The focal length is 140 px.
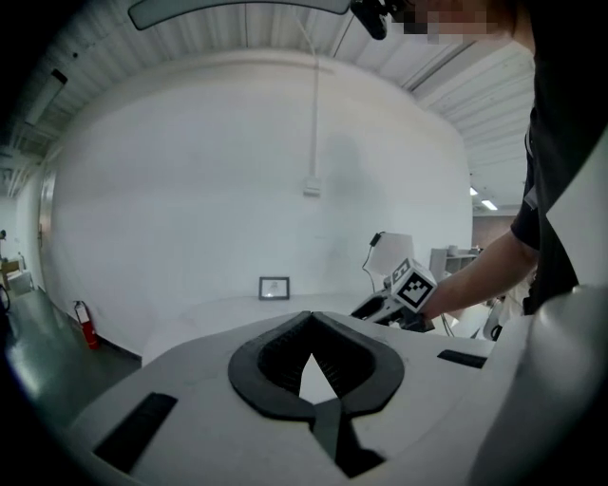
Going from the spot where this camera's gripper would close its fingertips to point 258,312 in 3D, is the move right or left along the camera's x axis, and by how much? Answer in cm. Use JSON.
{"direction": "left", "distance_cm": 22.7}

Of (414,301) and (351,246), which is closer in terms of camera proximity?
(414,301)

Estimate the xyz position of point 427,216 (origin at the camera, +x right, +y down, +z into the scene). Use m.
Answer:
(0.957, -0.199, 0.935)

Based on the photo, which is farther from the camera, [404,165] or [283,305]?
[404,165]

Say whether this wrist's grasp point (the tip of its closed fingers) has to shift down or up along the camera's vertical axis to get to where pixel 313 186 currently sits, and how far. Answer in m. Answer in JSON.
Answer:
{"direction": "up", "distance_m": 0.341}

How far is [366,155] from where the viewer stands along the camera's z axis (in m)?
0.787

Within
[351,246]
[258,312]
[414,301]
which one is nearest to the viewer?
[414,301]

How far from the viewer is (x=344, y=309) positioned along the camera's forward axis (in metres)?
0.684

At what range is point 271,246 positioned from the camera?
0.713 metres

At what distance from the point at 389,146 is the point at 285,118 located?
72.5cm

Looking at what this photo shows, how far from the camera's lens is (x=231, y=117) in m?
0.599

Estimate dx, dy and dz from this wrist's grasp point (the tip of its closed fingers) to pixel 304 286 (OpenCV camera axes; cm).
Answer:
(-2.2, 18.9, 65.5)

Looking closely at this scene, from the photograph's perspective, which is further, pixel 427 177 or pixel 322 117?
pixel 427 177

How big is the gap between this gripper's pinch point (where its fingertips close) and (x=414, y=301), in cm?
22.1

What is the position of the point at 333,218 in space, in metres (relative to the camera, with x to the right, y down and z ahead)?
(0.147, -0.127, 0.772)

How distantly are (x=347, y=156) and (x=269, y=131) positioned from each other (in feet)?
1.524

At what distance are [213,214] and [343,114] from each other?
0.993 meters

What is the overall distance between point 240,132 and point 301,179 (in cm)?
43.3

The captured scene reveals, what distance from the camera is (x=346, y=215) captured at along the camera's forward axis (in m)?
0.786

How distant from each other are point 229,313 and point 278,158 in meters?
0.795

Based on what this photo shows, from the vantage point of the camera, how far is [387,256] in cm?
54.9

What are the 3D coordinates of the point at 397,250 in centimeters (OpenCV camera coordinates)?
(37.2, 3.4, 53.5)

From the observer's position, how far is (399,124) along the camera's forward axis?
83.5 cm

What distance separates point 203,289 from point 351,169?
1.066 metres

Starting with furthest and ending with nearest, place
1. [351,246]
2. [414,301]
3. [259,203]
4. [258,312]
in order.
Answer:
[351,246]
[259,203]
[258,312]
[414,301]

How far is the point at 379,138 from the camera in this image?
0.802 metres

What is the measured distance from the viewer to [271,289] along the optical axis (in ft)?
2.295
